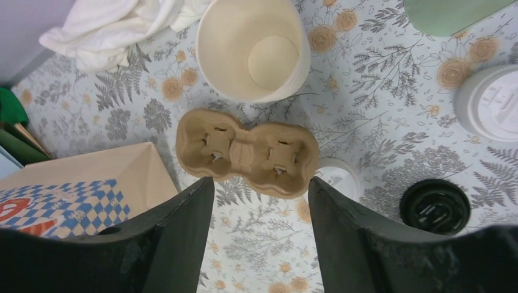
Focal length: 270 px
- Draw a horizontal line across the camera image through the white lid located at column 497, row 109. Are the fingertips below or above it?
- below
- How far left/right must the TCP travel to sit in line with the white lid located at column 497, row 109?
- right 273 millimetres
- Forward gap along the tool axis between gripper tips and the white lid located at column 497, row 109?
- 148 millimetres
